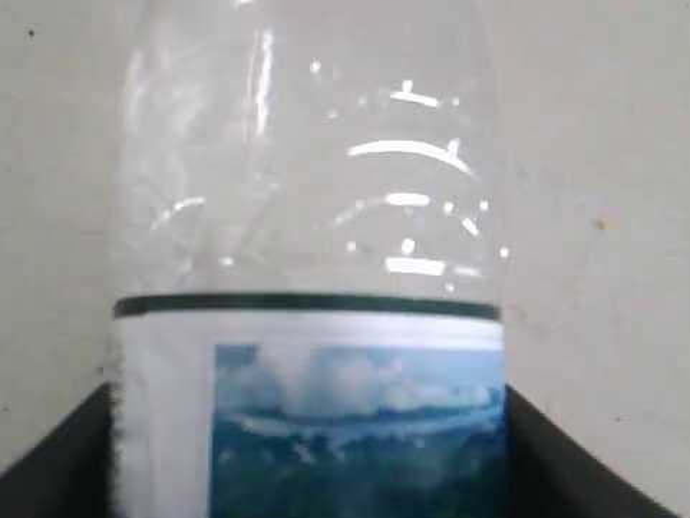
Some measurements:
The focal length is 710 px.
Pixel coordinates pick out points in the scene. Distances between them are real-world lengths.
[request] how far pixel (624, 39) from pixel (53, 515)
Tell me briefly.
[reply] My estimate is 6.4 inches.
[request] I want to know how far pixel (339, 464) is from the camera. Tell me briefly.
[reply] Around 3.0 inches.
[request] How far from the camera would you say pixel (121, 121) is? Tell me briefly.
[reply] Close to 6.8 inches.
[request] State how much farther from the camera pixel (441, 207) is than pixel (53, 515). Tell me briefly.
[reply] Pixel (441, 207) is 3.3 inches farther back.
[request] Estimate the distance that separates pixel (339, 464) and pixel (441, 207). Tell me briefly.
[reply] Best guess: 3.7 inches.
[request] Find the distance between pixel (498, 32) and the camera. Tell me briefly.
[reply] Roughly 7.0 inches.
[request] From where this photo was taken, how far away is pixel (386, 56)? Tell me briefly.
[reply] About 6.6 inches from the camera.
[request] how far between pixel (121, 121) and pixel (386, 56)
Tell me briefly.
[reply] 2.6 inches or so.
